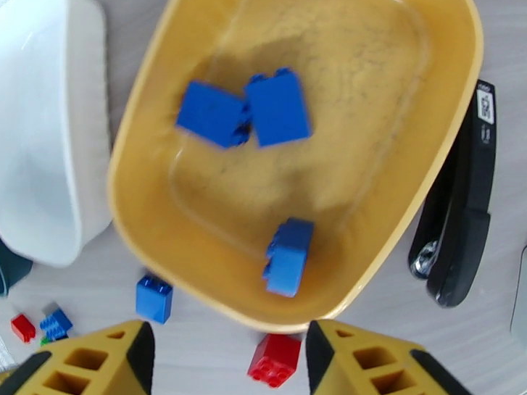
1. Where is the yellow tray near (380,40) relative to my fingertips, in my own frame? Use meters.
right 0.094, then up 0.093, then forward 0.135
2. Is the white tray near (40,67) positioned less than 0.7 m from the arm's fingertips? Write 1 for yes and 0 for no.
1
3. Could you work out how far sideways the hand needs to shift to line up with the square blue brick near (153,293)? Use meters.
left 0.076
4. Along the approach vector, what's the offset from the TCP to the square blue brick near (153,293)? Use meters.
0.124
